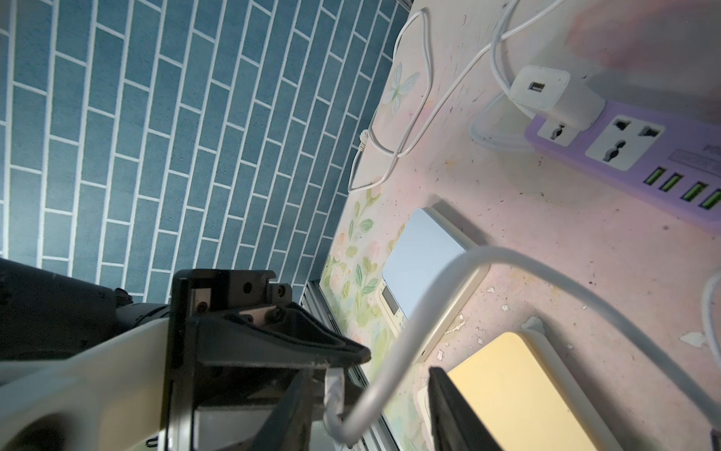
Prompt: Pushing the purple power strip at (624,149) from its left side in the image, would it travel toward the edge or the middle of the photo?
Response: the edge

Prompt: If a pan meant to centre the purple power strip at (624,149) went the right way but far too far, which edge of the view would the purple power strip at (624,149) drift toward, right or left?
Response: left

